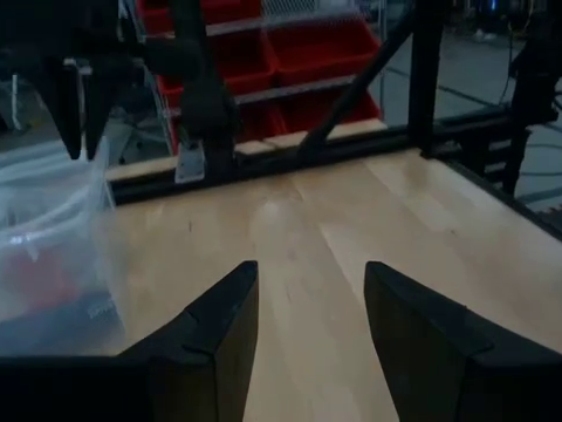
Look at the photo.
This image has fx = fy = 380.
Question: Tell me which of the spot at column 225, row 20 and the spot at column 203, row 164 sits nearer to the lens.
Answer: spot at column 203, row 164

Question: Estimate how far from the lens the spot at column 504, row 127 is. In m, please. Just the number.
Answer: 0.695

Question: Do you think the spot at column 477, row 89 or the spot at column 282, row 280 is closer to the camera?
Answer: spot at column 282, row 280

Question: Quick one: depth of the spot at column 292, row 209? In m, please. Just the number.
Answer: 0.548

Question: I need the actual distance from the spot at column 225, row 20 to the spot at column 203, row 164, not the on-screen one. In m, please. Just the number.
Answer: 1.308

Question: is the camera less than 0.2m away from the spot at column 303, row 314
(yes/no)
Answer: No.

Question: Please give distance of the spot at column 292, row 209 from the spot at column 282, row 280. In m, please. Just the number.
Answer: 0.153

